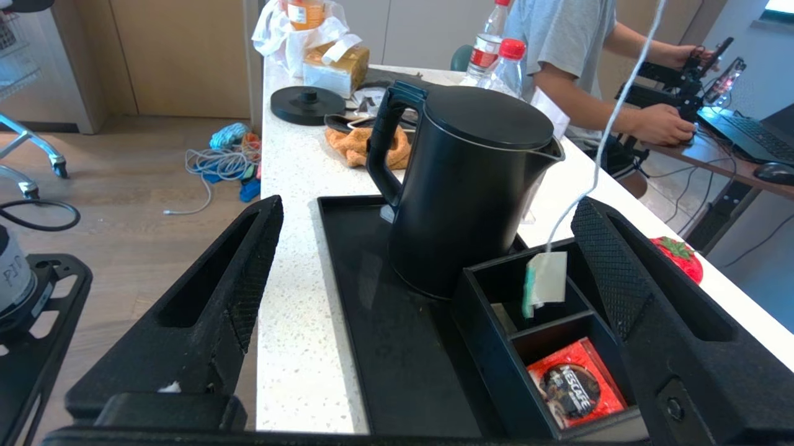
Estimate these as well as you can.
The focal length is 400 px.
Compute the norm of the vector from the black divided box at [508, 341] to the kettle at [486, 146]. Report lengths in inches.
6.2 in.
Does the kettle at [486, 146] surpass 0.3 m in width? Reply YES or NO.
NO.
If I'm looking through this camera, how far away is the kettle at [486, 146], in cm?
32.8 cm.
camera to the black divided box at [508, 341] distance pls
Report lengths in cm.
31.6 cm.
